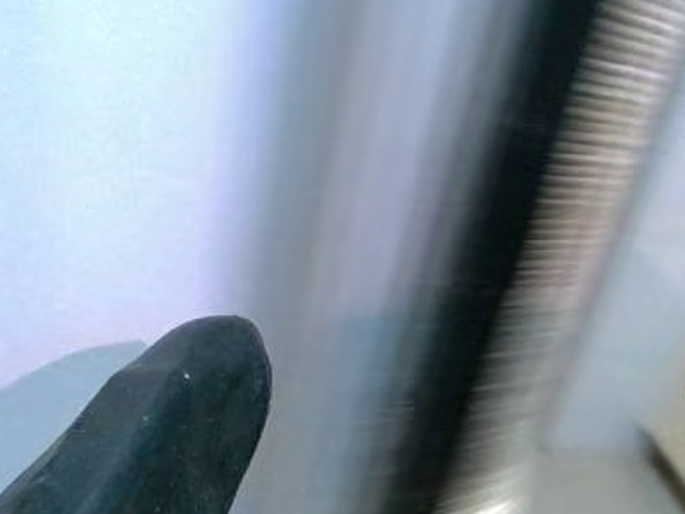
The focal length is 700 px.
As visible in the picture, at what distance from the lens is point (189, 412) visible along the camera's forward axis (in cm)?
7.6

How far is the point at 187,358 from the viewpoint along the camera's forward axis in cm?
8.2

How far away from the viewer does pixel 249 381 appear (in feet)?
0.309

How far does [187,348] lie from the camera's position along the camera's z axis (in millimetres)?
85

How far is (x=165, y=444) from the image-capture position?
0.070 m

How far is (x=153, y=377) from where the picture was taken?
77 mm

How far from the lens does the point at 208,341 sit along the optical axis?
8.8cm
